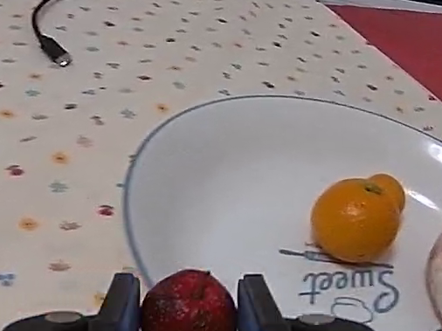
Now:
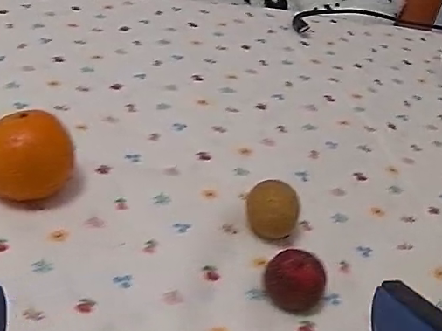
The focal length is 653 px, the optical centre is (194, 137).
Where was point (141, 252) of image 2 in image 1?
out of view
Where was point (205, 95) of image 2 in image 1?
out of view
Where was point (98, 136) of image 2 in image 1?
out of view
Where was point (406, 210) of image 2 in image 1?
out of view
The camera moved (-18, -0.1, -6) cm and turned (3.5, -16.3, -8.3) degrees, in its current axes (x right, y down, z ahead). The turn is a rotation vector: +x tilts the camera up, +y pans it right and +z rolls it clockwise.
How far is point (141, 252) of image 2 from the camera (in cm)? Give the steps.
In image 1: out of view, so can't triangulate
Estimated depth ≈ 27.2 cm
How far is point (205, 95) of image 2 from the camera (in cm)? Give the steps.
In image 1: out of view, so can't triangulate
Estimated depth ≈ 40.0 cm
